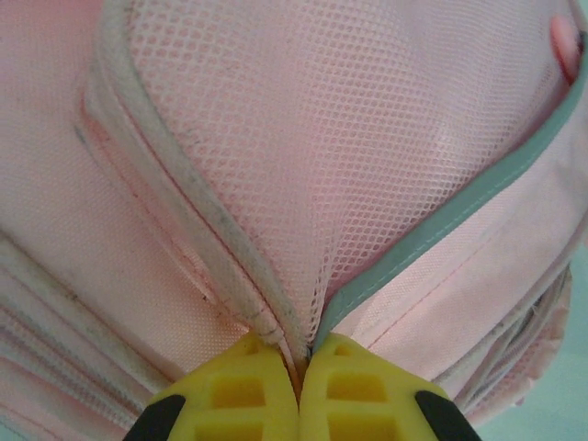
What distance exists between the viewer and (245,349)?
0.08m

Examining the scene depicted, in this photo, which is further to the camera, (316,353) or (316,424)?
(316,353)

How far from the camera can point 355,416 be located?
0.06 m

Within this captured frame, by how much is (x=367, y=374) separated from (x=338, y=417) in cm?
1.5

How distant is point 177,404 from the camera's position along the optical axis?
0.199 feet

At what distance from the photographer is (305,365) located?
77mm

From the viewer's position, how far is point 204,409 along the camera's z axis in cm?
6.0

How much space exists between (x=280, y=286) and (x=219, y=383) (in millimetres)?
24

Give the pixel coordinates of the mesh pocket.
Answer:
(349, 138)

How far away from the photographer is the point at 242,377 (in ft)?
0.23

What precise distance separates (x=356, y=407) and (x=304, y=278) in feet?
0.10

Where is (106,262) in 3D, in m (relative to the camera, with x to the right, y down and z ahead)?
(-0.049, 0.011, 0.093)

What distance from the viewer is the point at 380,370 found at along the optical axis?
0.07 meters

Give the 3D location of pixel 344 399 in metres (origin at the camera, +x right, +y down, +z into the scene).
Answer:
(0.010, 0.036, 0.072)

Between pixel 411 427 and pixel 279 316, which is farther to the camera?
pixel 279 316

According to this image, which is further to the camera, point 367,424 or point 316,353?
point 316,353

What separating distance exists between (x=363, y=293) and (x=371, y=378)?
0.089 feet

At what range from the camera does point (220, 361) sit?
0.08 meters
